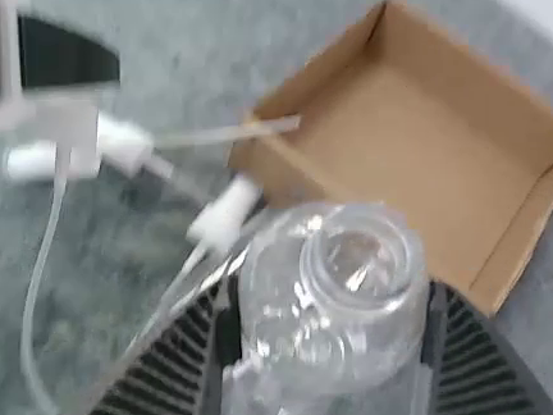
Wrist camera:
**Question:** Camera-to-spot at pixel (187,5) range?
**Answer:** 38.5 cm.

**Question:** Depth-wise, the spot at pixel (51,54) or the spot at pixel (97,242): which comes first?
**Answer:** The spot at pixel (51,54).

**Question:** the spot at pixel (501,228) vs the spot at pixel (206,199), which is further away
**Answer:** The spot at pixel (501,228).

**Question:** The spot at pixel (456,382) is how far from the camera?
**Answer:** 9.7 cm.

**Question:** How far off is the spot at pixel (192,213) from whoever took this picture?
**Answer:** 31.3 cm.

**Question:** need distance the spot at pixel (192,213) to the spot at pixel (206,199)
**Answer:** 1.2 cm.

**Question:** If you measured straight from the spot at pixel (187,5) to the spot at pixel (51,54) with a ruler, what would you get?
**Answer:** 21.2 cm.

